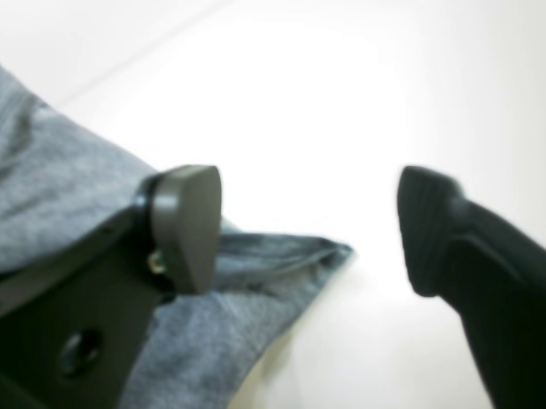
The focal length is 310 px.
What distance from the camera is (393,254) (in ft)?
0.751

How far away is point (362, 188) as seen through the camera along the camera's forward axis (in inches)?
9.35

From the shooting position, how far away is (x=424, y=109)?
0.833 ft

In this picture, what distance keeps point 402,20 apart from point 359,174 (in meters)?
0.154

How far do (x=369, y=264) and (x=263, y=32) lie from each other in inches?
8.24

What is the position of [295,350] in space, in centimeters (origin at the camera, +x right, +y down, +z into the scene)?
(1.6, 10.0, 21.3)

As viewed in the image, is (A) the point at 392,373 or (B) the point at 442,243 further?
(A) the point at 392,373

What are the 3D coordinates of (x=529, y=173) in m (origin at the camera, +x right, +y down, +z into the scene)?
(0.222, -0.027, 0.245)

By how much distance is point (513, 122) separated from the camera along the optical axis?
0.835 feet

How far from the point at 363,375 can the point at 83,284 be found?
8.15 inches

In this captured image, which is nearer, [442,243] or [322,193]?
[442,243]

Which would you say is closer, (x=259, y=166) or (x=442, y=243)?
(x=442, y=243)

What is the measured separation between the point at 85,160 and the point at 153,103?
6.2 cm

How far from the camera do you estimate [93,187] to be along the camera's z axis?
0.225 metres

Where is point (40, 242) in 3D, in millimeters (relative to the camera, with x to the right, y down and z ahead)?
(-144, 24, 210)

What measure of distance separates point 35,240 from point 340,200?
0.663 feet

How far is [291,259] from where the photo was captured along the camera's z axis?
0.217m

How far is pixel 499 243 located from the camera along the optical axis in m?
0.058

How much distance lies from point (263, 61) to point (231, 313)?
0.196m

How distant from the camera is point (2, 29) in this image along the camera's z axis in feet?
0.820

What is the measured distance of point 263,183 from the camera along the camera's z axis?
0.774ft
